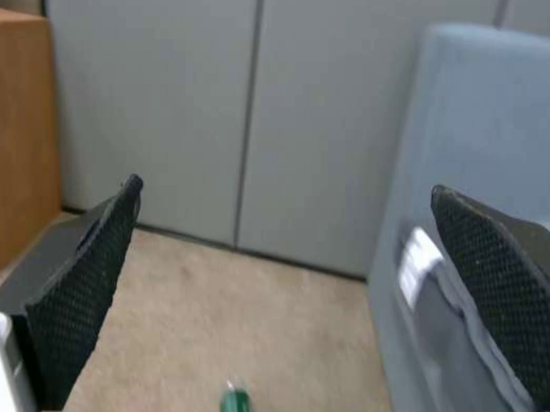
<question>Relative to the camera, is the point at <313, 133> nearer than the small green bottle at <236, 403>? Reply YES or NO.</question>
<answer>NO</answer>
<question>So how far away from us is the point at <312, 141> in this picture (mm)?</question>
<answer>936</answer>
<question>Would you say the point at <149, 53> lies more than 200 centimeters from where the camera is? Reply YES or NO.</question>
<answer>NO</answer>
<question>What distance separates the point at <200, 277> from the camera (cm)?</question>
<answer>93.0</answer>
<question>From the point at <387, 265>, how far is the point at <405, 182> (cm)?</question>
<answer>16.0</answer>
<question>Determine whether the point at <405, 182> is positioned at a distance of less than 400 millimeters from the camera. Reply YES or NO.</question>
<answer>NO</answer>
